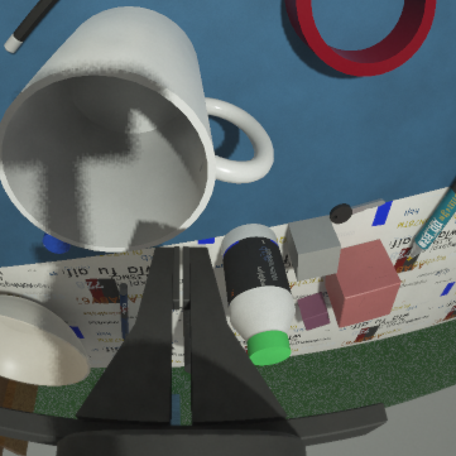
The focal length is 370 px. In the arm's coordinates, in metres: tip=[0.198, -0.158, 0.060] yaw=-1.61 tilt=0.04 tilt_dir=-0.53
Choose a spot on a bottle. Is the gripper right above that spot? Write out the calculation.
Bottle: at (258, 292)
Spot straight below the gripper: (177, 93)
Gap right in the picture ≈ 0.056 m
Gap up in the picture ≈ -0.119 m
Picture right, in the arm's axes = (cos(yaw), sin(yaw)) = (cos(-1.61), sin(-1.61)) = (-0.039, -0.999)
Picture up, in the arm's axes = (-sin(yaw), cos(yaw)) = (0.999, -0.039)
Move = gap right × picture right + gap up × picture up = 0.056 × (-0.039, -0.999) + (-0.119) × (0.999, -0.039) = (-0.121, -0.051) m
Target = tip + move = (0.198, -0.158) + (-0.121, -0.051) = (0.077, -0.209) m
Distance to move = √((-0.121)² + (-0.051)²) = 0.131 m
Lined up (within 0.02 m)? 0.131 ≥ 0.02, so no
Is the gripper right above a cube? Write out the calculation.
Cube: at (313, 248)
Spot straight below the gripper: (177, 93)
Gap right in the picture ≈ 0.107 m
Gap up in the picture ≈ -0.116 m
Picture right, in the arm's axes = (cos(yaw), sin(yaw)) = (cos(-1.61), sin(-1.61)) = (-0.039, -0.999)
Picture up, in the arm's axes = (-sin(yaw), cos(yaw)) = (0.999, -0.039)
Move = gap right × picture right + gap up × picture up = 0.107 × (-0.039, -0.999) + (-0.116) × (0.999, -0.039) = (-0.120, -0.102) m
Target = tip + move = (0.198, -0.158) + (-0.120, -0.102) = (0.078, -0.260) m
Distance to move = √((-0.120)² + (-0.102)²) = 0.157 m
Lined up (within 0.02 m)? 0.157 ≥ 0.02, so no
